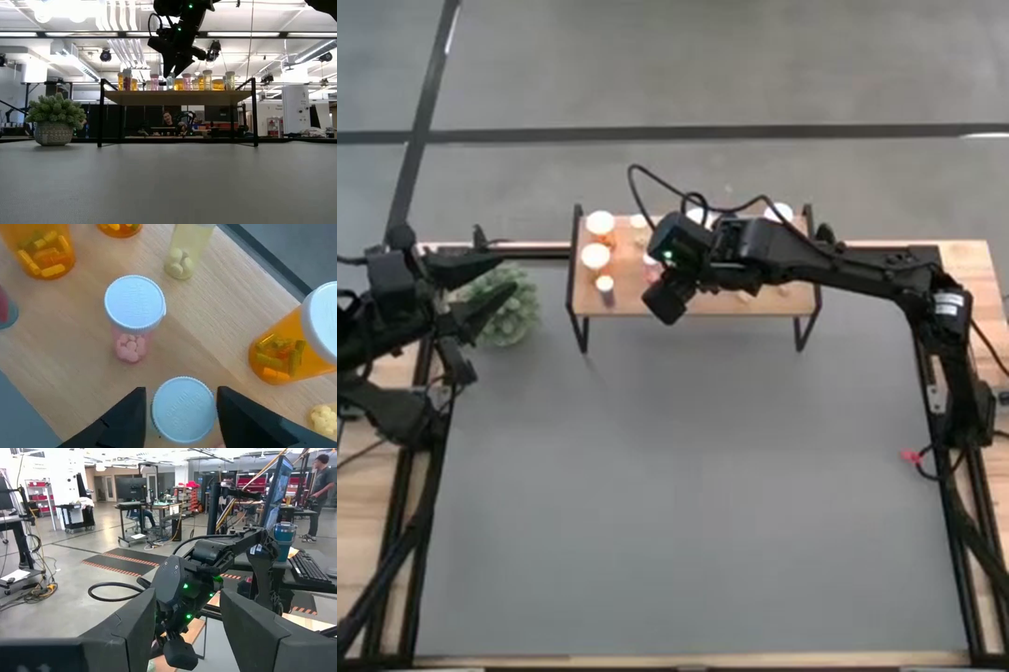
> distance camera the white-capped pink-pill bottle near [183, 411]
roughly 9.9 centimetres
